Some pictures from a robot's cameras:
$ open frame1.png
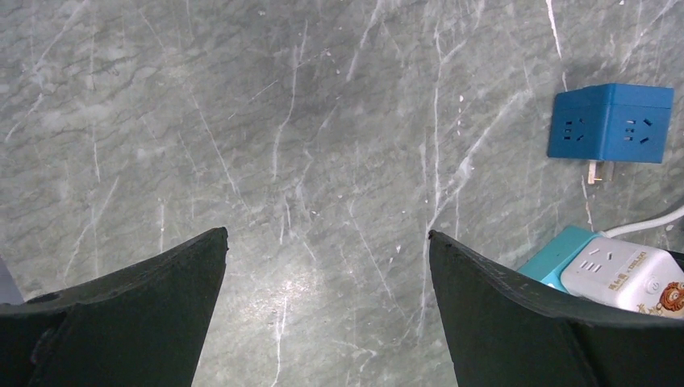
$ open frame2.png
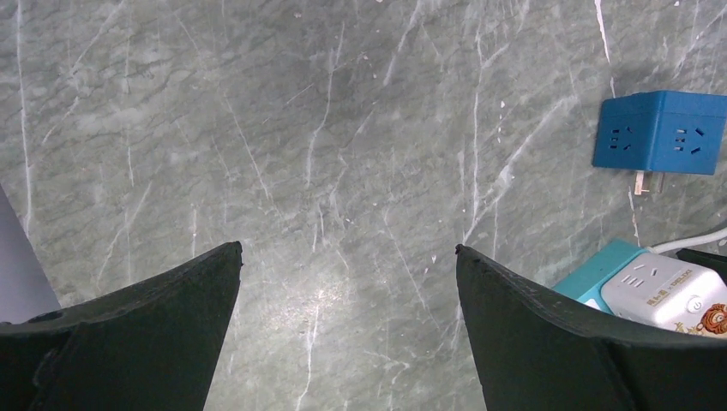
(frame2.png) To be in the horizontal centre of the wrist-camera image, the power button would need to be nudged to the left.
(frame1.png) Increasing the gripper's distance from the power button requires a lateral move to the left.
